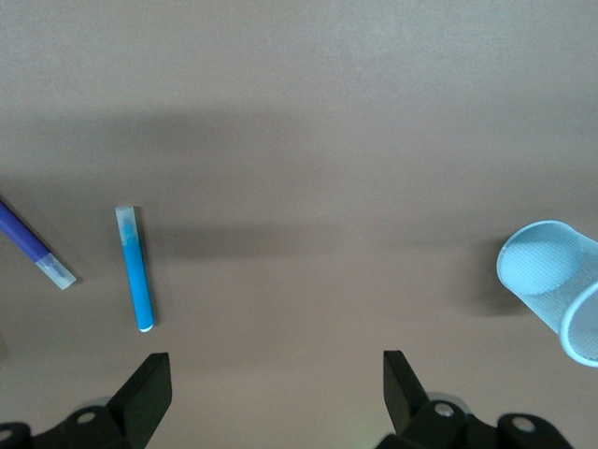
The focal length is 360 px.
**Question:** TCP to the purple marker @ (36, 247), side/vertical/depth components? Use centimetres. Answer in JSON. Positive means right and up and forward.
**Answer:** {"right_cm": -23.2, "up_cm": 2.0, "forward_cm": 17.3}

**Question:** Give the lateral move that would center the gripper on the blue marker @ (135, 267). Use centimetres. Answer in JSON. Positive means right.
**Answer:** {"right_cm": -14.3}

**Question:** Tell me the sideways offset of the blue cup relative to the end effector. Use centimetres. Answer in JSON. Use signs: + is right.
**Answer:** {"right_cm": 21.7}

**Question:** distance from camera to the blue cup? Use centimetres. Answer in JSON.
**Answer:** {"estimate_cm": 28.8}

**Question:** Question for the scene: gripper goes 7 centimetres ahead in its facing direction — is the blue marker @ (135, 267) still beyond it? Answer in JSON.
**Answer:** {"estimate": true}

